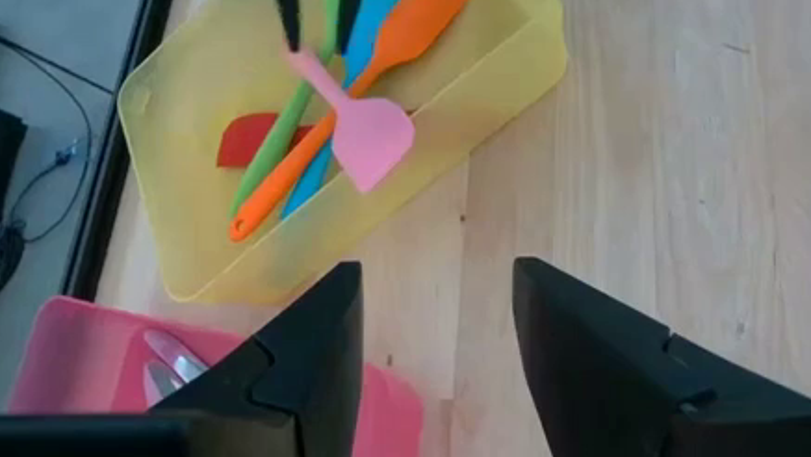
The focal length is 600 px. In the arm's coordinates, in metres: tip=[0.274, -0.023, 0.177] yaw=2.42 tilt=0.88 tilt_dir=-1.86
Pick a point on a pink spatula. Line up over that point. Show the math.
Pink spatula: at (357, 123)
Spot straight below the gripper: (598, 378)
Gap right in the image ≈ -0.085 m
Gap up in the image ≈ 0.115 m
Image right, in the arm's axes = (cos(yaw), sin(yaw)) = (cos(2.42), sin(2.42)) = (-0.751, 0.661)
Image up, in the arm's axes = (-sin(yaw), cos(yaw)) = (-0.661, -0.751)
Move = gap right · image right + gap up · image up = -0.085 · (-0.751, 0.661) + 0.115 · (-0.661, -0.751) = (-0.012, -0.143) m
New position = tip + move = (0.274, -0.023) + (-0.012, -0.143) = (0.262, -0.166) m
Distance to move = √((-0.012)² + (-0.143)²) = 0.144 m
Already lined up (within 0.02 m)? 0.144 ≥ 0.02, so no
